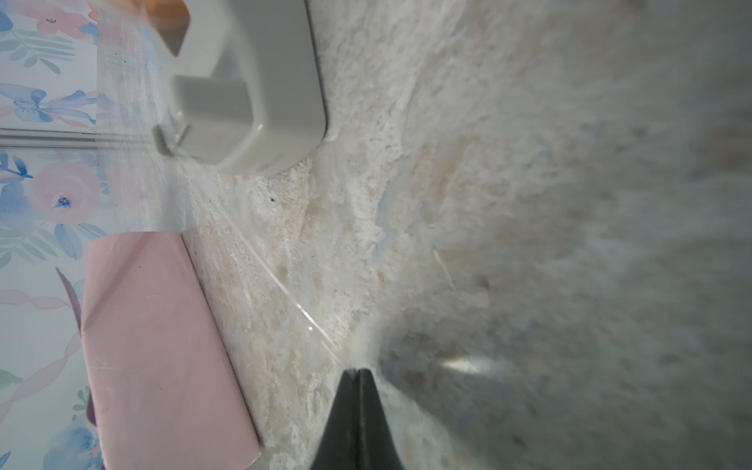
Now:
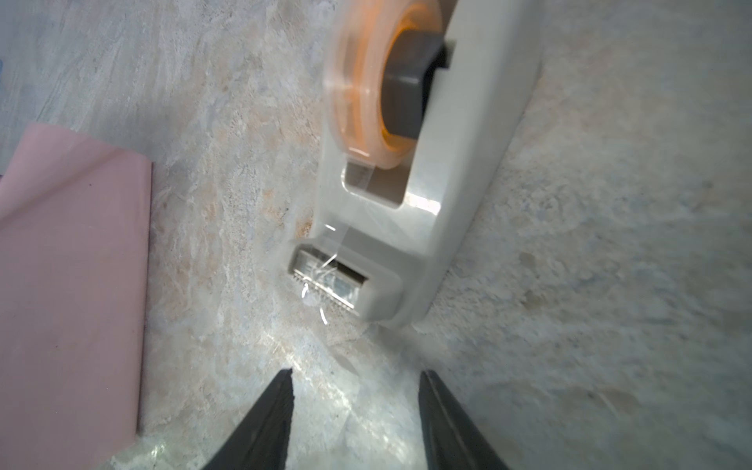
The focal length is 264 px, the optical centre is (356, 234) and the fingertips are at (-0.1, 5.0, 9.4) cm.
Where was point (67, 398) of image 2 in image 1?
[185, 425]
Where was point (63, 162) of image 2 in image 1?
[113, 258]
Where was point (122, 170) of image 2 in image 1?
[158, 247]
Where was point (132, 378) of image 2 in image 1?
[235, 397]
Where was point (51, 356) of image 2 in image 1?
[160, 396]
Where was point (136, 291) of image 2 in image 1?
[207, 328]
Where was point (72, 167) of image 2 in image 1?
[120, 259]
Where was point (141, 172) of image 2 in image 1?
[173, 243]
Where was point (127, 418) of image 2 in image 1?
[243, 430]
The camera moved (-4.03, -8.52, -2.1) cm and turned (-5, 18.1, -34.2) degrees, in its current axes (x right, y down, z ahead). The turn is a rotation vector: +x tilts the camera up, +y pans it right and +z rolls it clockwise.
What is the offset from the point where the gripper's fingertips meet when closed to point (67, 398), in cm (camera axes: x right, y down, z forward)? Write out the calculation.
In image 1: (185, 425)
Lens distortion: small
Without the rotation = (185, 425) rotated by (5, -18.1, 34.2) degrees = (-68, 262)
Shift in y = 262 - 398 = -136 px
Pixels from centre = 262 - 234 = 28 px
Depth = (focal length × move down - pixels from centre × move ahead) / shift = (264 × (-8.52) - 28 × (-2.1)) / (-136) = (-2249.28 - (-58.8)) / (-136) = -2190.48 / (-136) = 16.1 cm
Right of the camera ≈ -17.7 cm
Down from the camera ≈ 9.4 cm
From the fingertips = (right, down, depth) - fingertips = (-17.7, 9.4, 16.1) - (-0.1, 5.0, 9.4) = (-17.6, 4.4, 6.7) cm
Between the fingers? no
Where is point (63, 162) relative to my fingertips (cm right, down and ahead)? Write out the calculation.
In image 1: (113, 258)
Lens distortion: small
Without the rotation = (113, 258) rotated by (5, -18.1, 34.2) degrees = (-62, -4)
Shift in y = -4 - 162 = -166 px
Pixels from centre = -4 - 234 = -238 px
Depth = (focal length × move down - pixels from centre × move ahead) / shift = (264 × (-8.52) - (-238) × (-2.1)) / (-166) = (-2249.28 - 499.8) / (-166) = -2749.08 / (-166) = 16.6 cm
Right of the camera ≈ -18.5 cm
Down from the camera ≈ -4.3 cm
From the fingertips = (right, down, depth) - fingertips = (-18.5, -4.3, 16.6) - (-0.1, 5.0, 9.4) = (-18.4, -9.3, 7.2) cm
Between the fingers? no
